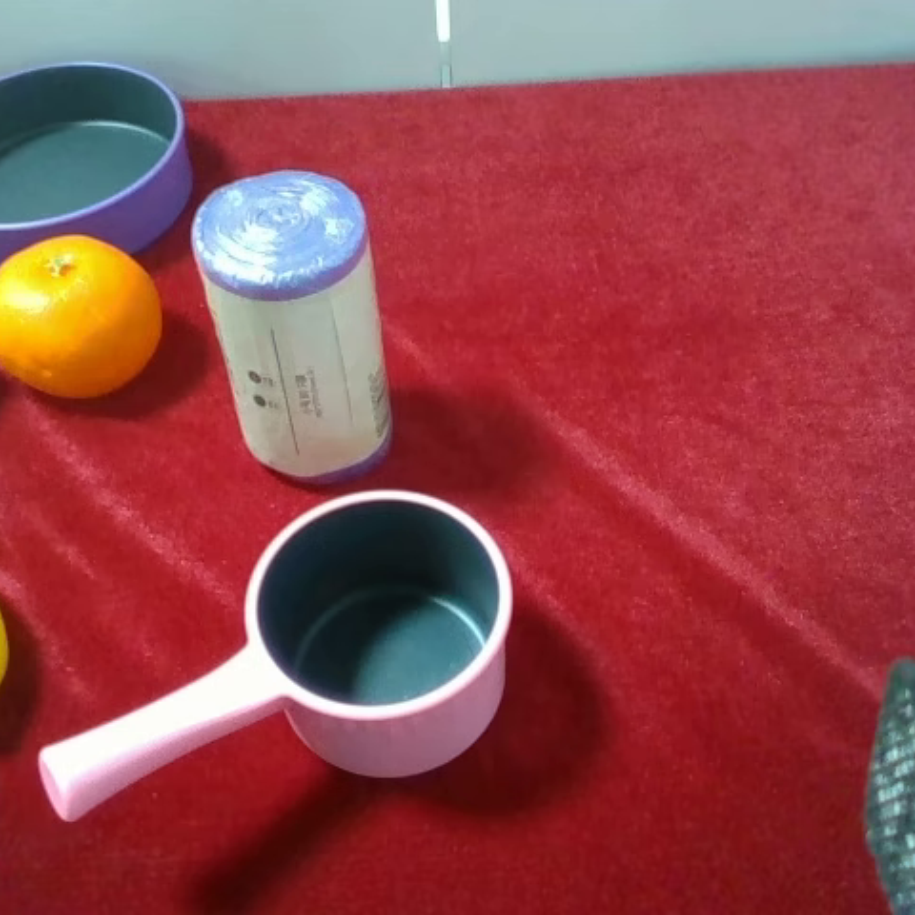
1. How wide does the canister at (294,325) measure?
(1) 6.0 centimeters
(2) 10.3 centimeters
(1)
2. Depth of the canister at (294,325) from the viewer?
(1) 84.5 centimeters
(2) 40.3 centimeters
(2)
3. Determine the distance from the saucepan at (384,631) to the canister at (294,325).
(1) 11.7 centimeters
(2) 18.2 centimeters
(1)
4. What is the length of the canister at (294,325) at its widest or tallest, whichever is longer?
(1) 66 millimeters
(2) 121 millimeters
(2)
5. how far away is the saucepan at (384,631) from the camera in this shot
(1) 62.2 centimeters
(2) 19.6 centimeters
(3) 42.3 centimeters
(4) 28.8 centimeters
(3)
